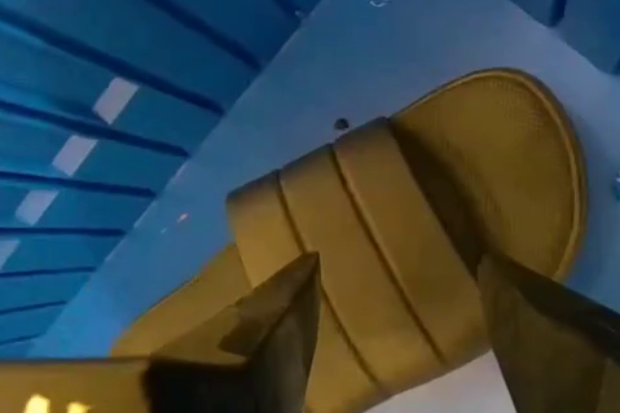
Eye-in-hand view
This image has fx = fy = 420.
Is the gripper lined up with the strap located at (370, 262) to within 4cm?
=> yes
find the forward offset of the strap located at (370, 262) from the fingertips along the gripper's axis
A rough figure will do.
=> about 3cm
